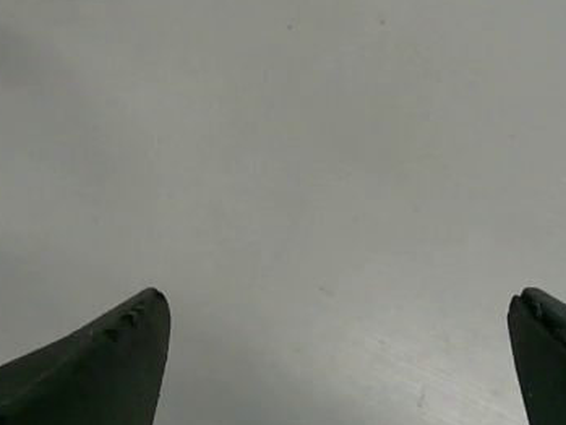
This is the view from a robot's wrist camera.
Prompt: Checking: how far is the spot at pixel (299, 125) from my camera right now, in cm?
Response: 47.8 cm

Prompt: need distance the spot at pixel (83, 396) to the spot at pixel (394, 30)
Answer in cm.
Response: 44.0 cm

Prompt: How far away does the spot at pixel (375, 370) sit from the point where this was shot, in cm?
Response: 42.4 cm

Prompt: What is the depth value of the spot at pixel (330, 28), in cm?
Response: 49.7 cm

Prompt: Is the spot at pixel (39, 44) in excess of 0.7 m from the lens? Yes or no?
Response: No

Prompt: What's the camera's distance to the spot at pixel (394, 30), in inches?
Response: 19.3 in

